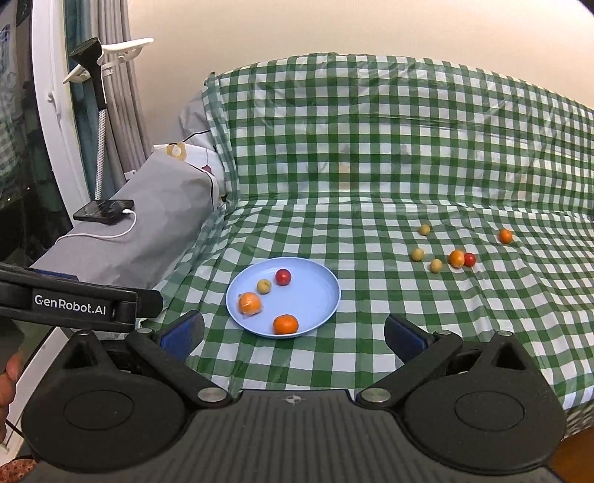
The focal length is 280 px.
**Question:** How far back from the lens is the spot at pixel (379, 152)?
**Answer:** approximately 73 cm

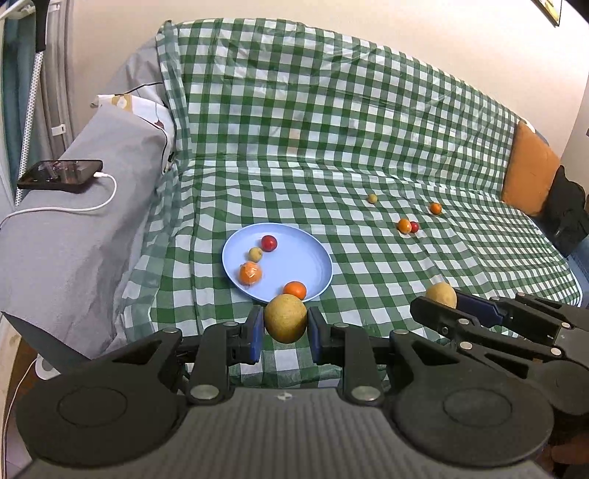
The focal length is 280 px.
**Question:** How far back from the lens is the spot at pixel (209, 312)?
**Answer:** approximately 39 cm

